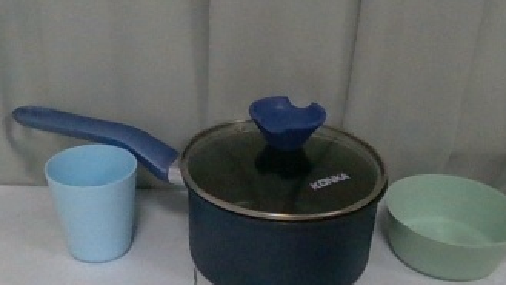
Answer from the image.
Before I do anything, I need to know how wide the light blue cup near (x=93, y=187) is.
roughly 67 mm
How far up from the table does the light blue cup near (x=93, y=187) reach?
roughly 86 mm
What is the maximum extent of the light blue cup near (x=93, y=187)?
roughly 102 mm
